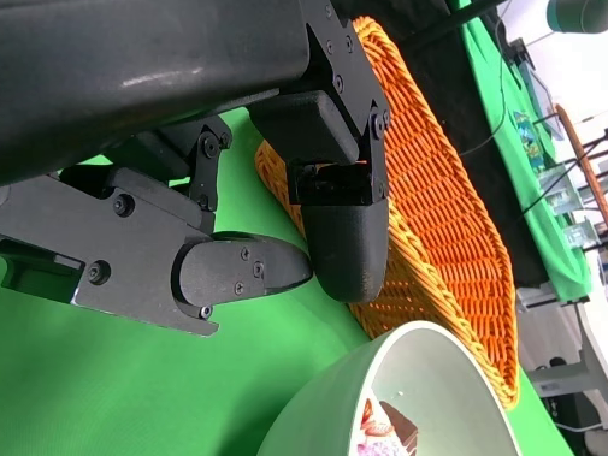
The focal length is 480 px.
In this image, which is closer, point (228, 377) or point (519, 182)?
point (228, 377)

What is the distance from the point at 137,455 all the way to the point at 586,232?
1.044 m

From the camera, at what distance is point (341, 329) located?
358mm

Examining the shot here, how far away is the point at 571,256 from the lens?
0.966 m

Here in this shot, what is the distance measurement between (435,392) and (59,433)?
21.3 centimetres

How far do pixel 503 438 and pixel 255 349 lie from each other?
16.0cm

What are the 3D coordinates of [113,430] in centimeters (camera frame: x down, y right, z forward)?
(8.4, -8.0, 20.2)

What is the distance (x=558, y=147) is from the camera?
1.260 metres

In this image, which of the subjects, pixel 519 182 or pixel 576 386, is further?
pixel 576 386

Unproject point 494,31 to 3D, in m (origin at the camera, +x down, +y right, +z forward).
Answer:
(-0.444, 0.430, 1.029)

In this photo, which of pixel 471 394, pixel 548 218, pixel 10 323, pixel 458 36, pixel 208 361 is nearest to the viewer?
pixel 10 323

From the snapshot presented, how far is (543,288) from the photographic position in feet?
3.344

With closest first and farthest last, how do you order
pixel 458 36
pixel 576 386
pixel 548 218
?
pixel 458 36
pixel 548 218
pixel 576 386

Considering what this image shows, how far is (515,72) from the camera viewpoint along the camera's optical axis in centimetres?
123.5

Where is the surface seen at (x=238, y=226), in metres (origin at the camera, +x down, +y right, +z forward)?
(-0.001, -0.042, 0.307)

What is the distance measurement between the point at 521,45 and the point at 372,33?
4.730 feet

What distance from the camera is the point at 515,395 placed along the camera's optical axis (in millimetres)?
352

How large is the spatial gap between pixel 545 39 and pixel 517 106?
0.952m

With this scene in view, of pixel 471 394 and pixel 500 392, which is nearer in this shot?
pixel 471 394

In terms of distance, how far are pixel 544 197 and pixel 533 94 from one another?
632mm

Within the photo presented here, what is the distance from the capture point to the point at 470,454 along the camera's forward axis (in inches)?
11.74

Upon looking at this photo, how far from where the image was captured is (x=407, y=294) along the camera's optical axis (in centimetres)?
32.1

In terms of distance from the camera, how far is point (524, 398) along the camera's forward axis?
64.2 centimetres
